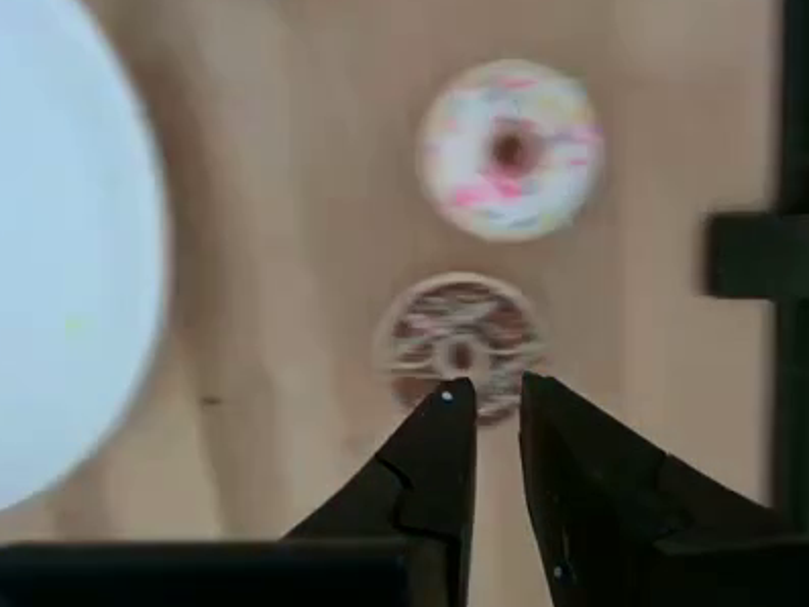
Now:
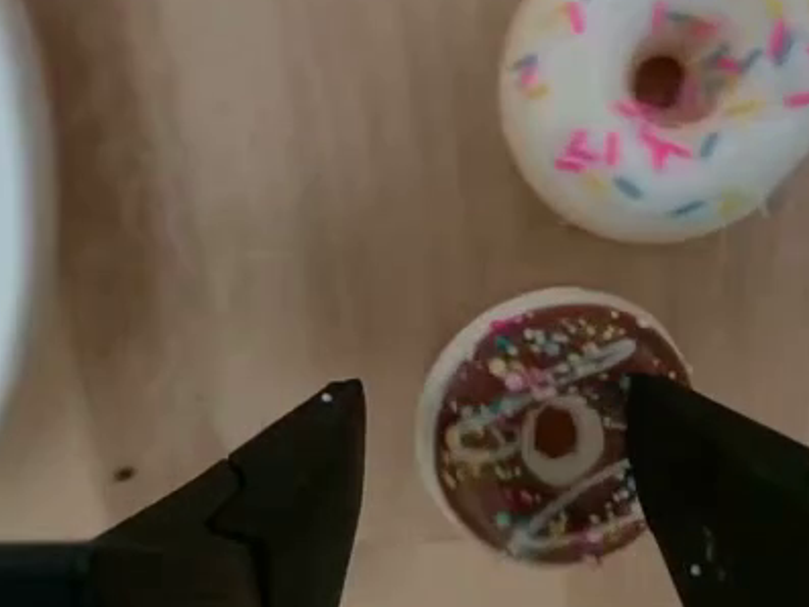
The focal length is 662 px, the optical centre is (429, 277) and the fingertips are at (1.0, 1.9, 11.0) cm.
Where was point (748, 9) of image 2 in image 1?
[545, 117]
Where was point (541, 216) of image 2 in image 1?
[449, 230]
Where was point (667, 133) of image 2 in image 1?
[510, 182]
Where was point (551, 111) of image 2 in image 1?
[445, 174]
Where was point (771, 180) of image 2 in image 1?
[569, 205]
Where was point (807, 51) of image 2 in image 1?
[577, 138]
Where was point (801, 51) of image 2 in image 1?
[574, 138]
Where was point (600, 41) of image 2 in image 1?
[469, 136]
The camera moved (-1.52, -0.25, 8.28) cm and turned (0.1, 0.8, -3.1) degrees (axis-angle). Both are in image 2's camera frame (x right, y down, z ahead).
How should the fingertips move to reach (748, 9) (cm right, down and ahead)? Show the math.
In image 1: (545, 117)
Lens distortion: small
Corrected for the turn = (545, 117) rotated by (-0.1, -0.8, 3.1) degrees = (544, 125)
Shift in x = 544 − 748 = -204 px
Pixels from centre = 544 − 429 = 115 px
Depth = (focal length × move right − pixels from centre × move ahead) ÷ shift = (662 × (-1.52) − 115 × 8.28) ÷ (-204) = (-1006.24 − 952.2) ÷ (-204) = -1958.44 ÷ (-204) = 9.6 cm
Right of the camera = (x − centre x) × depth ÷ focal length = (748 − 429) × 9.6 ÷ 662 = 4.6 cm
Down from the camera = (y − centre y) × depth ÷ focal length = (9 − 277) × 9.6 ÷ 662 = -3.9 cm
From the fingertips = (right, down, depth) − fingertips = (4.6, -3.9, 9.6) − (1.0, 1.9, 11.0) = (3.6, -5.8, -1.4) cm
Between the fingers? no
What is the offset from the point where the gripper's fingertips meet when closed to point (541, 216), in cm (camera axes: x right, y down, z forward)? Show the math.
In image 1: (449, 230)
Lens distortion: small
Corrected for the turn = (449, 230) rotated by (-0.1, -0.8, 3.1) degrees = (442, 232)
Shift in x = 442 − 541 = -99 px
Pixels from centre = 442 − 429 = 13 px
Depth = (focal length × move right − pixels from centre × move ahead) ÷ shift = (662 × (-1.52) − 13 × 8.28) ÷ (-99) = (-1006.24 − 107.64) ÷ (-99) = -1113.88 ÷ (-99) = 11.3 cm
Right of the camera = (x − centre x) × depth ÷ focal length = (541 − 429) × 11.3 ÷ 662 = 1.9 cm
Down from the camera = (y − centre y) × depth ÷ focal length = (216 − 277) × 11.3 ÷ 662 = -1.0 cm
From the fingertips = (right, down, depth) − fingertips = (1.9, -1.0, 11.3) − (1.0, 1.9, 11.0) = (0.9, -2.9, 0.3) cm
Between the fingers? no
